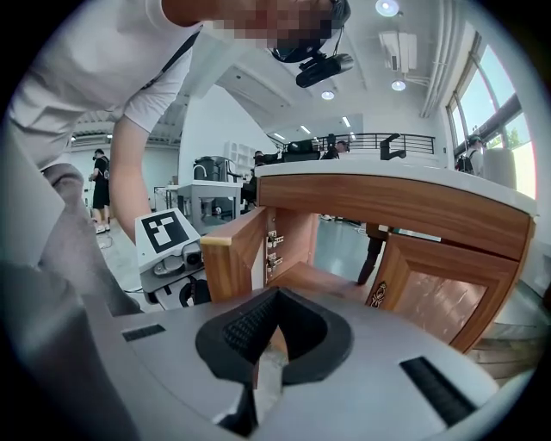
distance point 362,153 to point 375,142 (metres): 0.84
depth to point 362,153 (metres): 4.80
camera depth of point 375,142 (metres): 4.38
